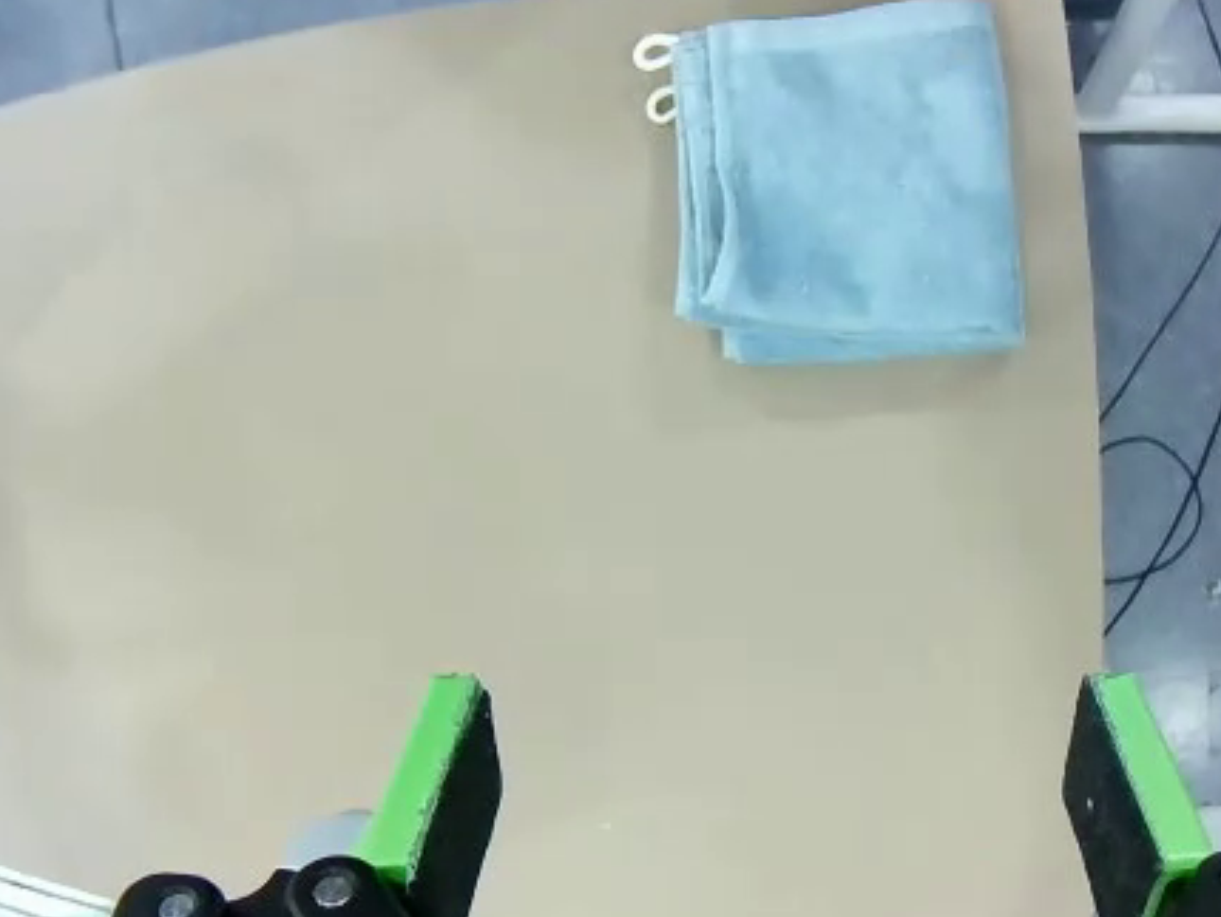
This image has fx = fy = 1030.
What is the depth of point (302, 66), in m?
0.610
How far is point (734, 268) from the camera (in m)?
0.529
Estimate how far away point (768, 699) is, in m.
0.544
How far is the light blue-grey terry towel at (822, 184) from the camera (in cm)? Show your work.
Physical size ≈ 17.9 cm
Edges: (679, 195), (1008, 170)
Apparent size = √((1008 - 679)² + (195 - 170)²) = 330 px
Depth = focal length · physical size / apparent size = 1030 · 17.9 / 330 = 55.9 cm
